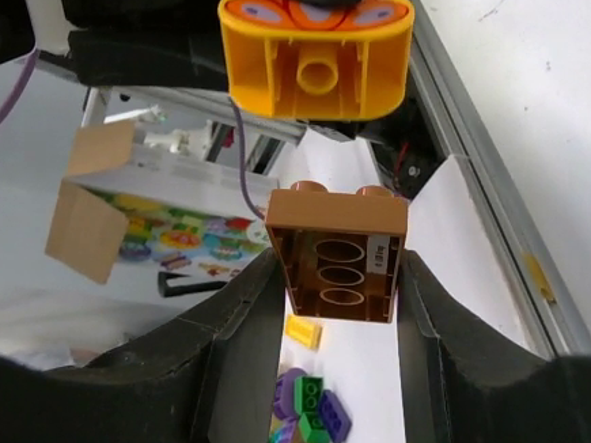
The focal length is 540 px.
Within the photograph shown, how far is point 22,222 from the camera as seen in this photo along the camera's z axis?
2405 millimetres

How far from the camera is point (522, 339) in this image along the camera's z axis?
39.4 centimetres

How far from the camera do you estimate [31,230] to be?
7.931 feet

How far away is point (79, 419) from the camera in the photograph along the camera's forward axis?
0.049m

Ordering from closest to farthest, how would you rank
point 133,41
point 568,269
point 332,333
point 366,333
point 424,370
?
point 424,370 → point 133,41 → point 568,269 → point 366,333 → point 332,333

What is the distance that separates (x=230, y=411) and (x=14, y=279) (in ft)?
8.617

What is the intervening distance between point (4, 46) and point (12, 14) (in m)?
0.014

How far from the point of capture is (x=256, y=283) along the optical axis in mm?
114

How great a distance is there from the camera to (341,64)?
16.6 centimetres

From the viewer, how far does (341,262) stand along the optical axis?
0.442 ft

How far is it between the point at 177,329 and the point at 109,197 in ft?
2.657

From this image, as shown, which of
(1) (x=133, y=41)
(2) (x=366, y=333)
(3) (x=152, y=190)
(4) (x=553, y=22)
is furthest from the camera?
(3) (x=152, y=190)

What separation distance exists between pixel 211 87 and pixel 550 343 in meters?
0.309

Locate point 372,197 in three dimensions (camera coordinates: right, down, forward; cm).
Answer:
(1.8, -0.5, 11.9)

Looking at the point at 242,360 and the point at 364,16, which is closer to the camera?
the point at 242,360

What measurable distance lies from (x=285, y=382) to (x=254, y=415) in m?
0.633

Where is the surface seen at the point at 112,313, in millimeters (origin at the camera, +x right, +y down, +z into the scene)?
(-824, 413, 2566)

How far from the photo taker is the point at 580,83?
1.299 ft

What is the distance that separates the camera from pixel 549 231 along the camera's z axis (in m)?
0.399

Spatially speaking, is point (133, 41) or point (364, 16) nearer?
point (364, 16)

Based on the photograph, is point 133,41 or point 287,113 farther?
point 133,41

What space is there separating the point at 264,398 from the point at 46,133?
2.404m

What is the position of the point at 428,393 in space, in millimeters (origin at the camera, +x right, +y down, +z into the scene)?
(18, 23, 70)
